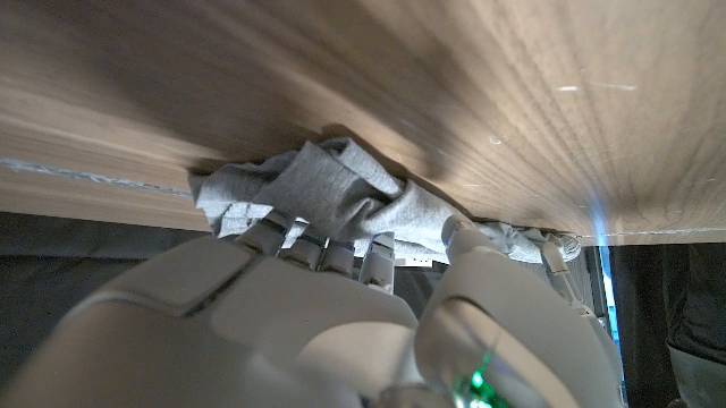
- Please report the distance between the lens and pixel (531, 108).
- 8.3 cm.
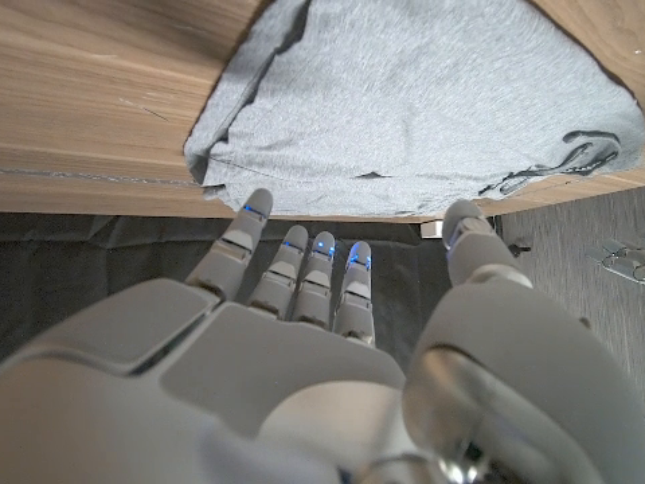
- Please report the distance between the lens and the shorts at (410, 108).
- 24.7 cm.
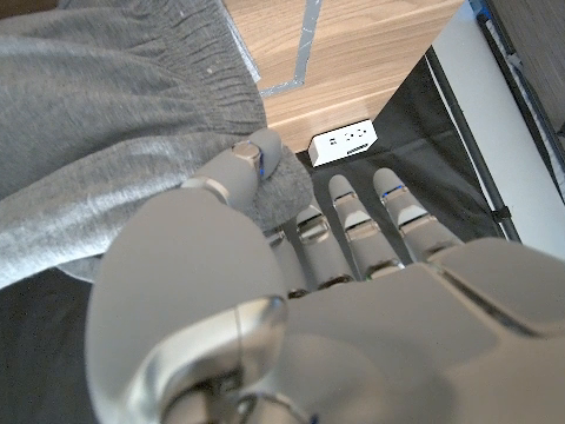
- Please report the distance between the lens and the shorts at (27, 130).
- 12.4 cm.
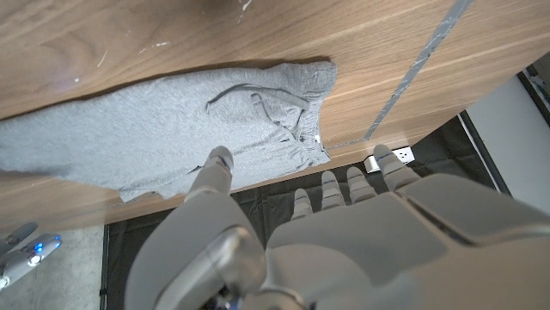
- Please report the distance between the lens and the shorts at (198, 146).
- 33.9 cm.
